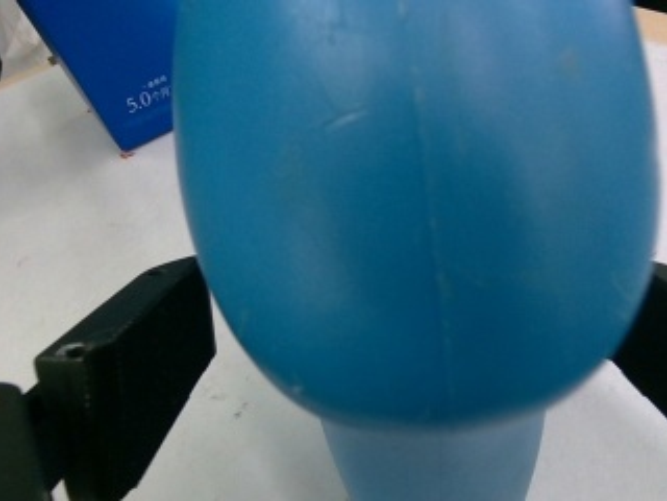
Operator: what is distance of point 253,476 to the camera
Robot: ~17.6 cm.
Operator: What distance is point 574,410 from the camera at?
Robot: ~16.7 cm.
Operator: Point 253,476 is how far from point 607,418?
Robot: ~13.7 cm.
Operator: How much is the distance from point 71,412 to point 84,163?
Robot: ~33.3 cm.
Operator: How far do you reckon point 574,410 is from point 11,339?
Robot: ~27.2 cm.
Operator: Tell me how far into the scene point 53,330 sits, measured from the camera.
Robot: ~24.5 cm.
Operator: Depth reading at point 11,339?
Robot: ~24.7 cm.
